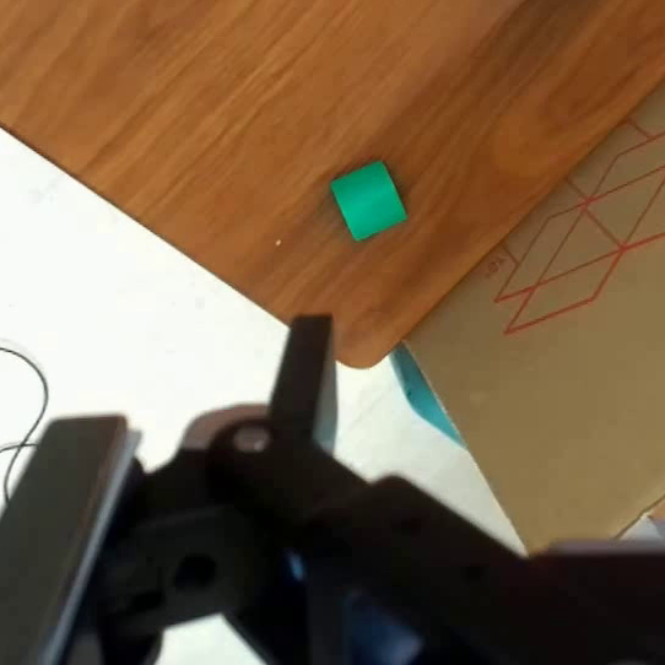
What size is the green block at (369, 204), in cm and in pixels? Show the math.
Actual size ~ 3.2 cm
Opposite edges: (355, 171), (381, 229)
Apparent size = sqrt((381 - 355)**2 + (229 - 171)**2) = 64 px
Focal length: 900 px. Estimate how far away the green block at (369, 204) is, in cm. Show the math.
Distance from the camera = focal length * actual size / apparent size = 900 * 3.2 / 64 = 45.0 cm
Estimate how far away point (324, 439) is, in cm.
13.7
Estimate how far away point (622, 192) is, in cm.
47.7
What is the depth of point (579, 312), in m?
0.458
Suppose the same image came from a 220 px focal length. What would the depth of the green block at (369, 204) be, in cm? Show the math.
Distance from the camera = focal length * actual size / apparent size = 220 * 3.2 / 64 = 11.0 cm
